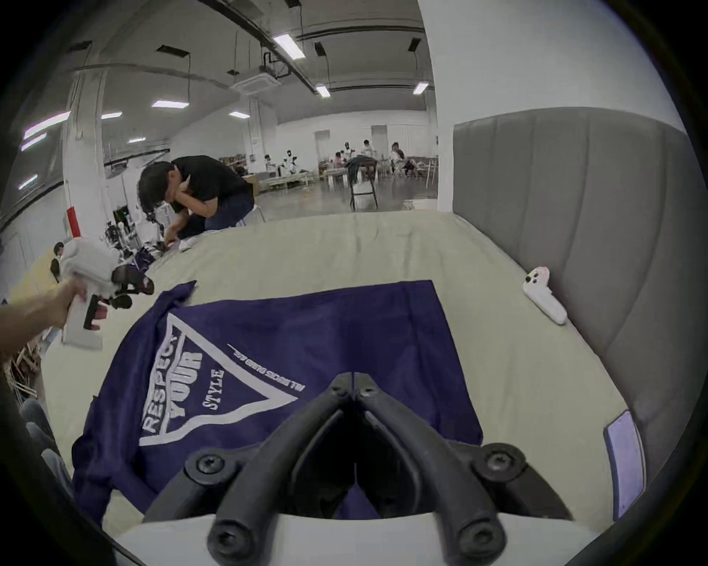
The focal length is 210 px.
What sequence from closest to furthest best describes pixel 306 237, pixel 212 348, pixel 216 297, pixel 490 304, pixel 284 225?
1. pixel 212 348
2. pixel 490 304
3. pixel 216 297
4. pixel 306 237
5. pixel 284 225

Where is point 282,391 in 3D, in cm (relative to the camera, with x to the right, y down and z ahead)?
(-8.3, 12.6, 21.5)

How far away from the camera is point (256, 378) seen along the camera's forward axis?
22.6cm

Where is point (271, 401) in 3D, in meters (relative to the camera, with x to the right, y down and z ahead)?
(-0.094, 0.135, 0.203)

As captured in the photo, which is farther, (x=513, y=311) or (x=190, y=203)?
(x=190, y=203)

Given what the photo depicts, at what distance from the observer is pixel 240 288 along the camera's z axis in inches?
16.68

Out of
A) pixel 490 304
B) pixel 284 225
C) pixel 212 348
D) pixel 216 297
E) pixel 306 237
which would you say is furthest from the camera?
pixel 284 225

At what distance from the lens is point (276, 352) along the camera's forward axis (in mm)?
257

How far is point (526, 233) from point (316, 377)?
1.686 ft

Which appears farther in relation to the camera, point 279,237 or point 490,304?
point 279,237

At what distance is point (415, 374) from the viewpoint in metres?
0.22

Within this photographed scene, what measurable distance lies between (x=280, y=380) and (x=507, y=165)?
65.2 cm

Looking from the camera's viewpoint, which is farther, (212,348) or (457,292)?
(457,292)

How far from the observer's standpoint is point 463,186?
66.8cm

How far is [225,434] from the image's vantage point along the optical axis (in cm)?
15.7

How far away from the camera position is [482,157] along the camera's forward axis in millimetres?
488

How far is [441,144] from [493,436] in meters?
1.35

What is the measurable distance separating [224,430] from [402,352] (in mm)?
229

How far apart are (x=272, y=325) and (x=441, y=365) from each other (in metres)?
0.24

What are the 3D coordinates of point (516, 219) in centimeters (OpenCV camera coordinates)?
(39.5, -15.7, 39.5)

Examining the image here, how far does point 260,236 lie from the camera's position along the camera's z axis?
0.71 metres

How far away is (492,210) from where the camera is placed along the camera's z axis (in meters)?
0.50

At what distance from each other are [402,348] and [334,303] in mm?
130
